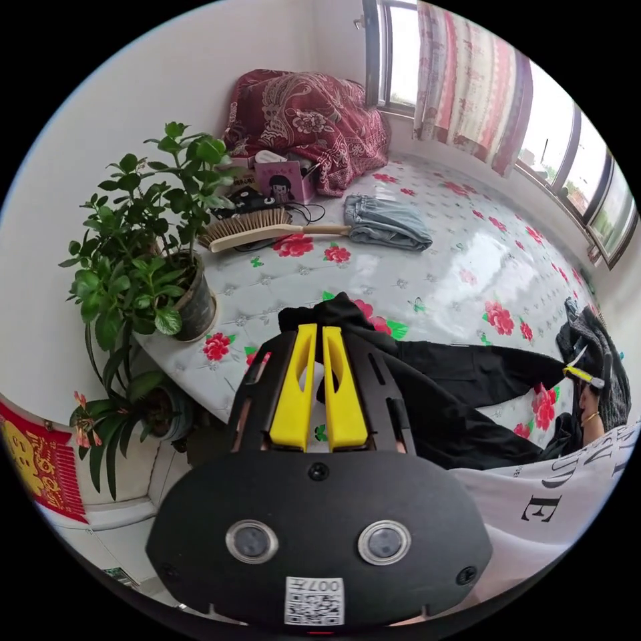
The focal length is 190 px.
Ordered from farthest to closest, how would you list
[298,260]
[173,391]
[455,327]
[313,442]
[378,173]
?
1. [378,173]
2. [173,391]
3. [298,260]
4. [455,327]
5. [313,442]

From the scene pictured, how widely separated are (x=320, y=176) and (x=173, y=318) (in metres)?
0.710

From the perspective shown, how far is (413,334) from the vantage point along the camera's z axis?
0.431 meters

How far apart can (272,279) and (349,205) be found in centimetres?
42.7

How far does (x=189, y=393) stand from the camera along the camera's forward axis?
1.288 feet

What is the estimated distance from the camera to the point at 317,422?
0.346 meters

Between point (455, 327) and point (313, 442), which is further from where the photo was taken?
point (455, 327)

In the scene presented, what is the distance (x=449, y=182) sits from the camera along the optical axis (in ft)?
2.873

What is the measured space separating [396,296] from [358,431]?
472 mm

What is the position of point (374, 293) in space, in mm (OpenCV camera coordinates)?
(141, -83, 484)

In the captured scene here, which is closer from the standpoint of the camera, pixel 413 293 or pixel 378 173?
pixel 413 293

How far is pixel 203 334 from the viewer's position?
432mm

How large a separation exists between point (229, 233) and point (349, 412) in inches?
24.81

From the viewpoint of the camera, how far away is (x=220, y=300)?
1.615ft

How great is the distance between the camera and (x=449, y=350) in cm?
39.2

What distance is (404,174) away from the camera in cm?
87.5

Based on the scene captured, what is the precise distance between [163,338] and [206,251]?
352mm

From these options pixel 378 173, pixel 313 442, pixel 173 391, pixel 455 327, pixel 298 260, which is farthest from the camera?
pixel 378 173

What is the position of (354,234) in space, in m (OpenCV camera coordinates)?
(0.105, -0.290, 0.555)

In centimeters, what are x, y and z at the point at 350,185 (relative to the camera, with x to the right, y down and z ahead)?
(14.3, -69.1, 77.5)

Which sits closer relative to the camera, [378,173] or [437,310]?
[437,310]

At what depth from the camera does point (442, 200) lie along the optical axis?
0.751 meters

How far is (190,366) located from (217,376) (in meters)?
0.090
